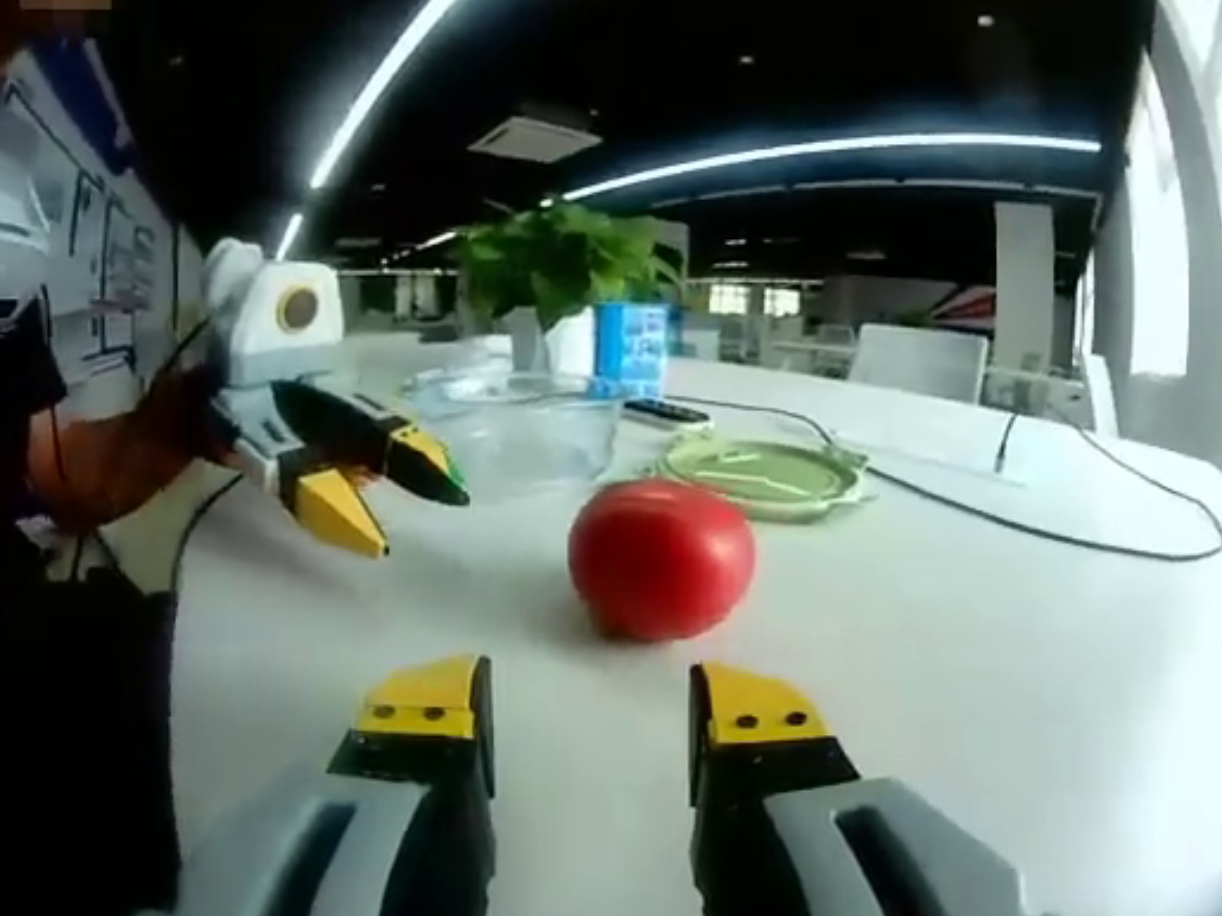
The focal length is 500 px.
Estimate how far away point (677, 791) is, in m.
0.107
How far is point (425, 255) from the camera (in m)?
5.392
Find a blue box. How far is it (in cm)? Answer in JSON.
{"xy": [629, 328], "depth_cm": 65.0}
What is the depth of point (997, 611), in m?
0.174
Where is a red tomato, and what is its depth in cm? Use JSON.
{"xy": [660, 549], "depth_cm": 16.1}
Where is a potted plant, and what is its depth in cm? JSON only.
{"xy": [556, 259], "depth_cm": 73.4}
